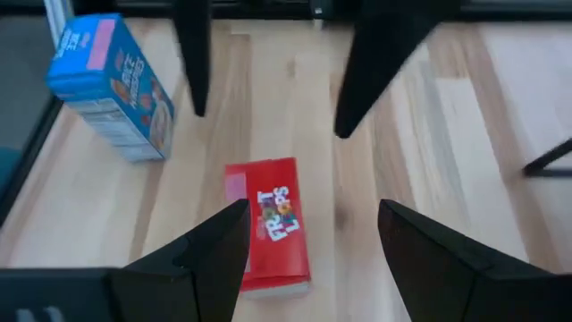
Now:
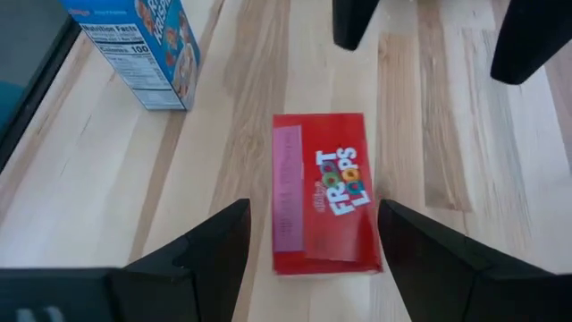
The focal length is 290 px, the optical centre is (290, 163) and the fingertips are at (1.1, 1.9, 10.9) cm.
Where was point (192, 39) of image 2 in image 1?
[165, 97]
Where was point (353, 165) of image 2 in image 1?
[286, 200]
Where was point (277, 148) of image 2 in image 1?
[228, 191]
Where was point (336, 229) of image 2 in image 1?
[274, 252]
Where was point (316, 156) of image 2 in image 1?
[257, 195]
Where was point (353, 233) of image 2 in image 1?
[287, 253]
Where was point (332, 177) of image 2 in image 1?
[270, 211]
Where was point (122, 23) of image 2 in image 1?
[101, 98]
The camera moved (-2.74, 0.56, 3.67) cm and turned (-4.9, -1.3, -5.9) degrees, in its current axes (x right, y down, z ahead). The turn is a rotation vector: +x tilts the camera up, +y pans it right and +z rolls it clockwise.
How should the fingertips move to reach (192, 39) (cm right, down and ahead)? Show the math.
Match in image 1: (165, 97)
Lens distortion: small
Corrected for the turn = (165, 97) rotated by (4.9, 1.3, 5.9) degrees = (178, 59)
Disparity in y = 59 - 39 = 20 px
Pixels from centre = 59 - 163 = -104 px
Depth = (focal length × move down - pixels from centre × move ahead) / disparity = (290 × 0.56 - (-104) × 3.67) / 20 = (162.4 - (-381.68)) / 20 = 544.08 / 20 = 27.2 cm
Right of the camera = (x - centre x) × depth / focal length = (192 - 290) × 27.2 / 290 = -9.2 cm
Down from the camera = (y - centre y) × depth / focal length = (39 - 163) × 27.2 / 290 = -11.6 cm
From the fingertips = (right, down, depth) - fingertips = (-9.2, -11.6, 27.2) - (1.1, 1.9, 10.9) = (-10.3, -13.5, 16.3) cm
Between the fingers? no
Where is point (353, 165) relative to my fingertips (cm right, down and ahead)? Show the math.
Match in image 1: (286, 200)
Lens distortion: small
Corrected for the turn = (286, 200) rotated by (4.9, 1.3, 5.9) degrees = (290, 175)
Disparity in x = 290 - 353 = -63 px
Pixels from centre = 290 - 290 = 0 px
Depth = (focal length × move right - pixels from centre × move ahead) / disparity = (290 × (-2.74) - 0 × 3.67) / (-63) = (-794.6 - 0) / (-63) = -794.6 / (-63) = 12.6 cm
Right of the camera = (x - centre x) × depth / focal length = (353 - 290) × 12.6 / 290 = 2.7 cm
Down from the camera = (y - centre y) × depth / focal length = (165 - 163) × 12.6 / 290 = 0.1 cm
From the fingertips = (right, down, depth) - fingertips = (2.7, 0.1, 12.6) - (1.1, 1.9, 10.9) = (1.6, -1.8, 1.7) cm
Between the fingers? no
